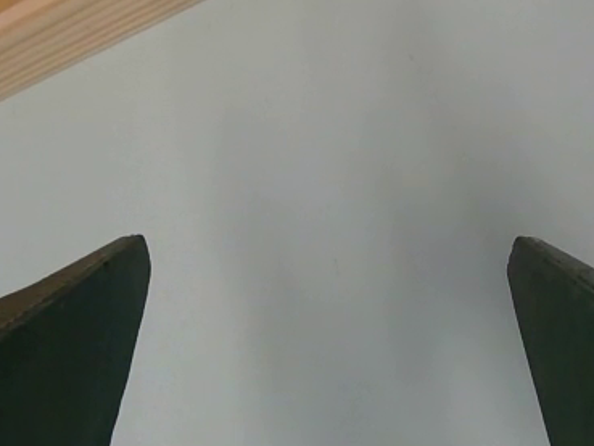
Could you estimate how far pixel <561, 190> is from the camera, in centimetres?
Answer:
Maybe 27.1 centimetres.
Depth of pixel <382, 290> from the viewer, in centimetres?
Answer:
About 29.6 centimetres from the camera.
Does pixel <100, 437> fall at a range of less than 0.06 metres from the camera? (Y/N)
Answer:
N
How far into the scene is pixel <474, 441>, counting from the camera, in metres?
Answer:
About 0.267 metres.
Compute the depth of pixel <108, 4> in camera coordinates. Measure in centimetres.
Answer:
About 36.7 centimetres.
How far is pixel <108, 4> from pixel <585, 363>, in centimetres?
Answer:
Approximately 34.1 centimetres.
